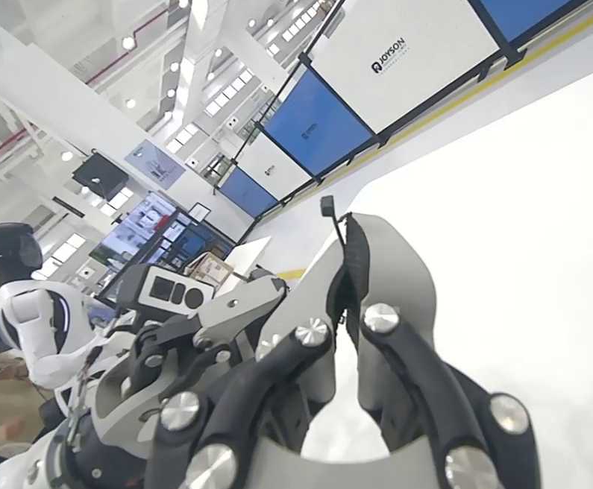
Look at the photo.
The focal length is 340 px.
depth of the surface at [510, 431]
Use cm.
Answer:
It's about 5.7 cm away.
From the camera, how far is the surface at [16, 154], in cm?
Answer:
Around 491.7 cm.
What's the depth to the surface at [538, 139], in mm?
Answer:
318 mm from the camera.
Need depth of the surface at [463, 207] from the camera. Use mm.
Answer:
It's 363 mm away.
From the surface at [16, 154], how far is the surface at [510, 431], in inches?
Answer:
Approximately 235.7 in.
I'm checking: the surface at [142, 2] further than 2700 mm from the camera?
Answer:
yes
